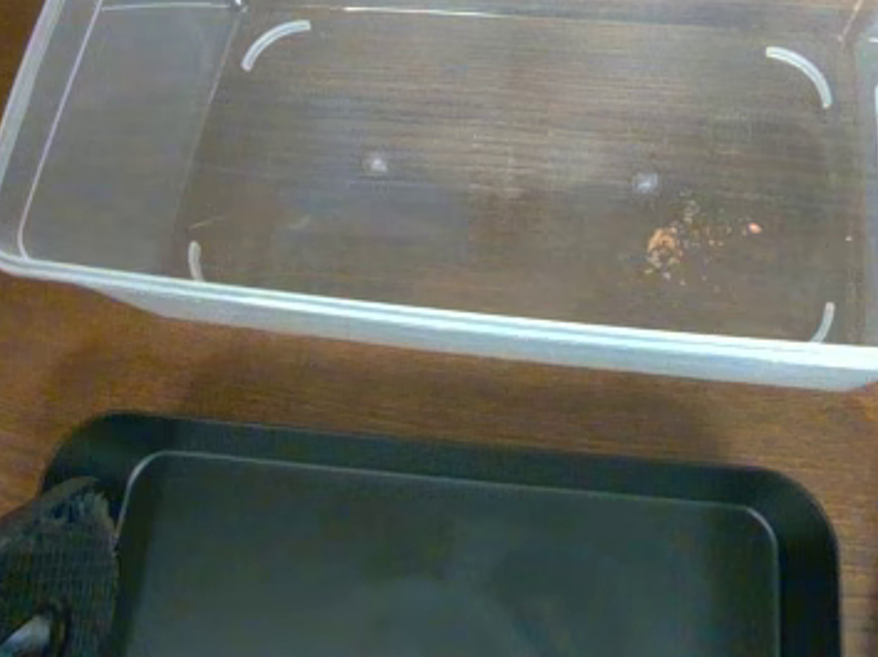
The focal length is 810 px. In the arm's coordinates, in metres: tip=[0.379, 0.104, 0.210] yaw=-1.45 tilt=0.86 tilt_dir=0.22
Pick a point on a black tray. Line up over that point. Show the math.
Black tray: at (336, 556)
Where the gripper would land: (573, 558)
Error right in the image ≈ -0.089 m
Error up in the image ≈ 0.000 m
Image right, in the arm's axes = (cos(yaw), sin(yaw)) = (cos(-1.45), sin(-1.45)) = (0.121, -0.993)
Image up, in the arm's axes = (-sin(yaw), cos(yaw)) = (0.993, 0.121)
Move = error right · image right + error up · image up = -0.089 · (0.121, -0.993) + 0.000 · (0.993, 0.121) = (-0.011, 0.088) m
Target = tip + move = (0.379, 0.104) + (-0.011, 0.088) = (0.368, 0.192) m
Length of the move = √((-0.011)² + 0.088²) = 0.089 m
Lined up already (within 0.02 m)? 0.089 ≥ 0.02, so no
